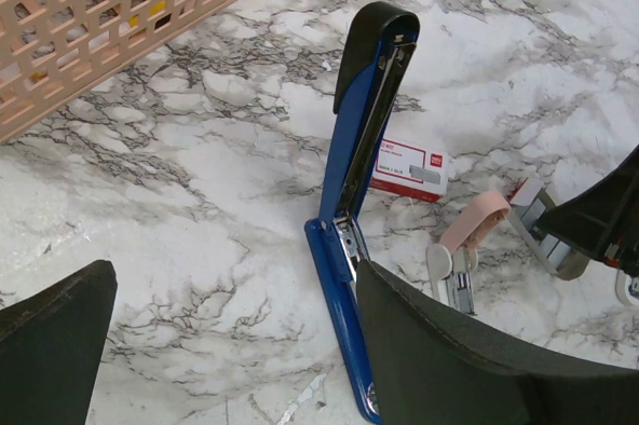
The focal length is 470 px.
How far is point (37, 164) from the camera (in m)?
0.289
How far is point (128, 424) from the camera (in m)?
0.281
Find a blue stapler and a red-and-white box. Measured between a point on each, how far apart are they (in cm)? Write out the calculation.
Blue stapler: at (381, 41), depth ≈ 21.9 cm
Red-and-white box: at (409, 168), depth ≈ 35.4 cm
Gap in the image plane ≈ 7.4 cm
Depth gap = 35.4 - 21.9 = 13.5 cm
Straight-line distance = √(gap in the image plane² + depth gap²) = √(7.4² + 13.5²) = 15.4 cm
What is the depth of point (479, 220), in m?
0.315
